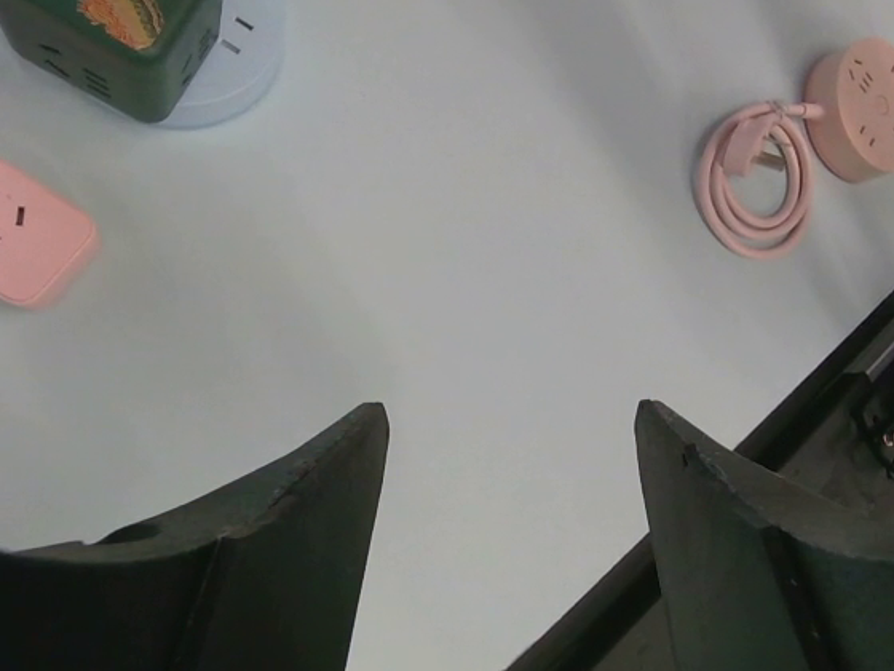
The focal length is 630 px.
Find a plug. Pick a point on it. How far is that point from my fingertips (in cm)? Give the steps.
Where the fingertips would meet: pixel (508, 418), depth ≈ 14.9 cm
Plug: pixel (48, 238), depth ≈ 23.8 cm
Forward = object depth - fingertip depth = 23.8 - 14.9 = 8.9 cm
Right of the fingertips ≈ -17.9 cm
Down from the fingertips ≈ -5.8 cm
Distance = √(forward² + right² + down²) = √(8.9² + (-17.9)² + (-5.8)²) = 20.8 cm
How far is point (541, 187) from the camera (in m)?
0.365
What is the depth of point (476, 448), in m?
0.340
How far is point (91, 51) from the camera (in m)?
0.205
